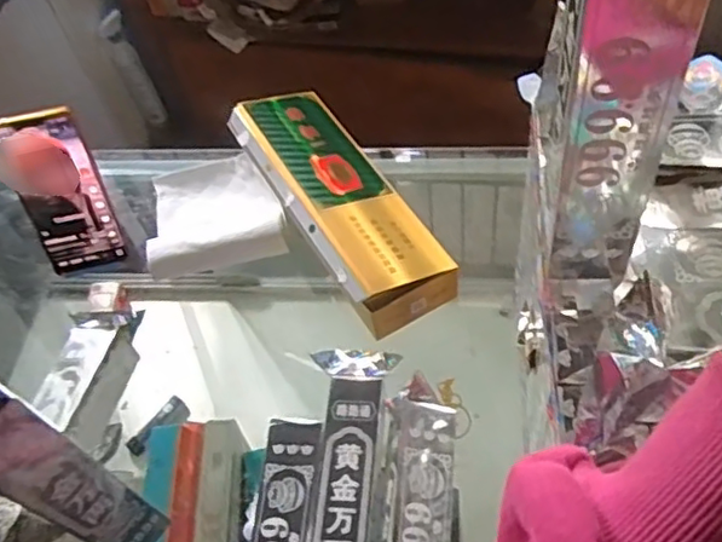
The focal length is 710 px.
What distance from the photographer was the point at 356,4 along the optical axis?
61.00 inches

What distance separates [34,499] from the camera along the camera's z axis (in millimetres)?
427

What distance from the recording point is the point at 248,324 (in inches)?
36.02

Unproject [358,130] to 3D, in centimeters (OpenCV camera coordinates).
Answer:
(-0.3, -31.4, 159.1)

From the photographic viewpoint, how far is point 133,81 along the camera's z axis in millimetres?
1719

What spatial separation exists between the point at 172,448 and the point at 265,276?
26.7 centimetres

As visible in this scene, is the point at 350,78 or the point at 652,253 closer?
the point at 652,253

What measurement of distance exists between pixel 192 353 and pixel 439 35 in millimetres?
1005

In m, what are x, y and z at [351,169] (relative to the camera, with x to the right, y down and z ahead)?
(-0.008, -0.094, 0.663)

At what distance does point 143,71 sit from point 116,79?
0.237ft

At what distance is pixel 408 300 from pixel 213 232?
199mm

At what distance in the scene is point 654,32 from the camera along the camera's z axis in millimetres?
246

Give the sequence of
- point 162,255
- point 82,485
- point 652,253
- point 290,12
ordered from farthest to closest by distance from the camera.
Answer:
point 290,12 → point 162,255 → point 82,485 → point 652,253

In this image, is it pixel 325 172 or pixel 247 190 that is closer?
pixel 325 172

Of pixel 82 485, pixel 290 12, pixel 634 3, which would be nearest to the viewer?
pixel 634 3

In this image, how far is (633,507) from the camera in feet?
0.68

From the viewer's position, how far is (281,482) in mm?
519

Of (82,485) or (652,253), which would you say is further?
(82,485)

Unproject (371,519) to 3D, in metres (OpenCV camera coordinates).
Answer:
(0.008, 0.174, 0.499)

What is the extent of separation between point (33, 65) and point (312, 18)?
22.14 inches

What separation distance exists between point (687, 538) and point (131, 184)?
2.228ft

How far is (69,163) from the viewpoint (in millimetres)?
651

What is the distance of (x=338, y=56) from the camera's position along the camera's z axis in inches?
61.05
